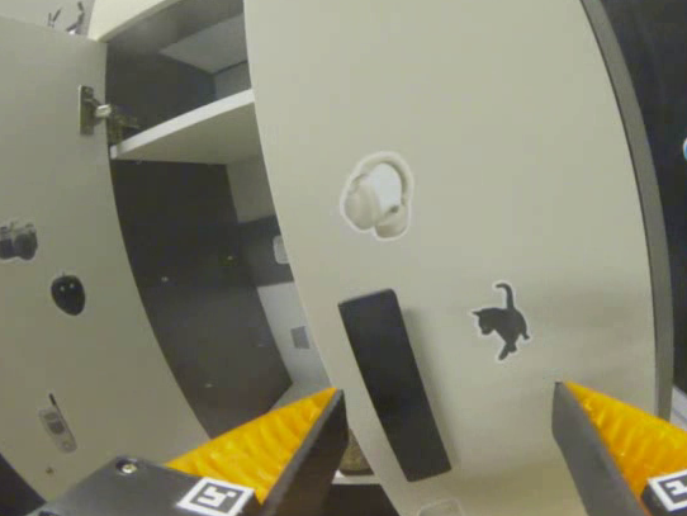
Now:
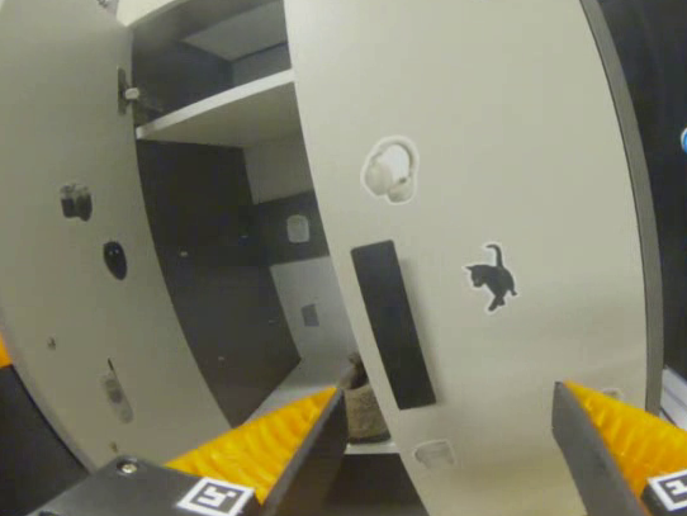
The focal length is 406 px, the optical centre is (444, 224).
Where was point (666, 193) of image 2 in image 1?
[669, 203]
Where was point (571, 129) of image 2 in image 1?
[576, 145]
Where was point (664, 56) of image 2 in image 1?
[664, 61]
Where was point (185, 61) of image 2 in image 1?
[167, 72]
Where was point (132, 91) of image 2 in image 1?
[104, 109]
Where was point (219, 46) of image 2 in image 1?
[198, 58]
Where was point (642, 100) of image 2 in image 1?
[645, 106]
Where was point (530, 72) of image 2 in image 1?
[530, 82]
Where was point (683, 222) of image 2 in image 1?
out of view
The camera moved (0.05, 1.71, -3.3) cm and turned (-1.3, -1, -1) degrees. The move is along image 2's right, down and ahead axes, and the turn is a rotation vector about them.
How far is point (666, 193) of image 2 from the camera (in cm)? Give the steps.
In image 1: (669, 203)
Lens distortion: too large to triangulate
Depth: about 65.8 cm
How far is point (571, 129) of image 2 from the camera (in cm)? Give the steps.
In image 1: (576, 145)
Lens distortion: too large to triangulate
Depth: about 32.7 cm
